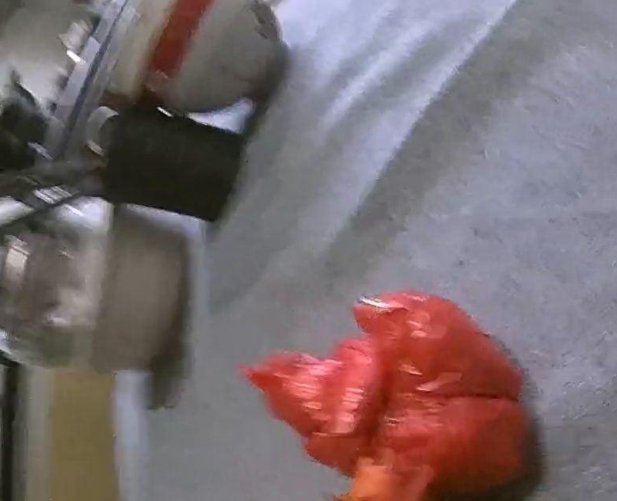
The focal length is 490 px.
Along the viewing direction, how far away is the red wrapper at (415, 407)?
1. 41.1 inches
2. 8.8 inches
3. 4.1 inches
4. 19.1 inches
3
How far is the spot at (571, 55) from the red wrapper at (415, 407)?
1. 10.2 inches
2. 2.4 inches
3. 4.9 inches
3
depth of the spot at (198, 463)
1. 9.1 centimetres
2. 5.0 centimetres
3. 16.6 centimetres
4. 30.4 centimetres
4
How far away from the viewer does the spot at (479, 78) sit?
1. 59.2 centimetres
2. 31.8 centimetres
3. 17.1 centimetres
3
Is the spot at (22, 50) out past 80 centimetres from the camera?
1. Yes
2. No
1
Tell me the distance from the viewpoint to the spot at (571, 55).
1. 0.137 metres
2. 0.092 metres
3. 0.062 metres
1
